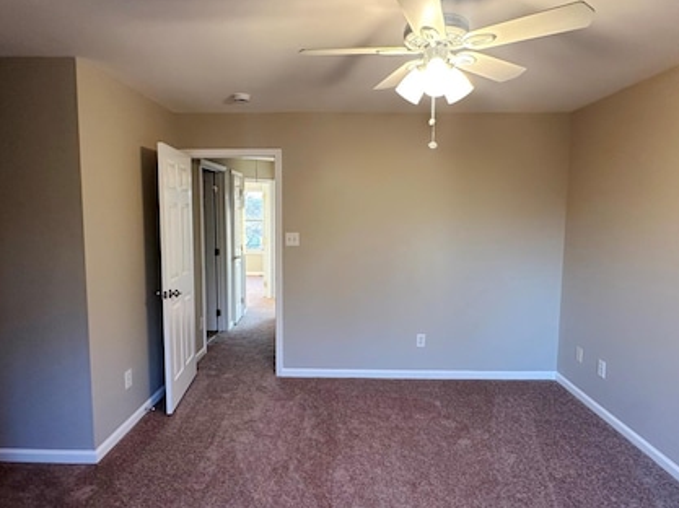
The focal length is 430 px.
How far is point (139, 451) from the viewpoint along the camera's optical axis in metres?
2.73

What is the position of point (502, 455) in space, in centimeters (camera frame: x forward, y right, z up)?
(273, 103, -127)

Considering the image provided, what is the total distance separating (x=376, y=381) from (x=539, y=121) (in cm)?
268

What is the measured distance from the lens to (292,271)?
3869mm

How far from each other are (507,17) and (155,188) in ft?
8.87

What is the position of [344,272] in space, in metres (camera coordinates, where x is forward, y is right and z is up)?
(3.87, 0.04, -0.17)

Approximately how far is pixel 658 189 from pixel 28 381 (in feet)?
13.0

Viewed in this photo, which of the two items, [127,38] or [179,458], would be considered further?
[179,458]

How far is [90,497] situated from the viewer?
231 centimetres

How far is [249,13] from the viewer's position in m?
1.86

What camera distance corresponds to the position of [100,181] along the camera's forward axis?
2605mm

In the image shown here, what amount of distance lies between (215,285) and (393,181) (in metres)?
2.72

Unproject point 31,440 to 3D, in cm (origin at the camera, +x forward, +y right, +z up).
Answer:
(260, -185, -112)

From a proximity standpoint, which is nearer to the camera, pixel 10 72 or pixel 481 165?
pixel 10 72

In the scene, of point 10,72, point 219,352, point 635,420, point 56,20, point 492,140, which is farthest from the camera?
point 219,352

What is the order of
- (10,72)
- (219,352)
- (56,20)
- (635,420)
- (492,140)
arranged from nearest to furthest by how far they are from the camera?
(56,20)
(10,72)
(635,420)
(492,140)
(219,352)

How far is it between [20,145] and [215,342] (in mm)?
3094

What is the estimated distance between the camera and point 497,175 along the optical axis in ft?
12.3

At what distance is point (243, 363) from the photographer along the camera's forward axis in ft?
14.1

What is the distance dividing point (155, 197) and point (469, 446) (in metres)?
2.92

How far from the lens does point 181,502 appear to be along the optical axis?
2279mm

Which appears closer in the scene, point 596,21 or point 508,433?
point 596,21

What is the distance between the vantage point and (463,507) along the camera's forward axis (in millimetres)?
2259
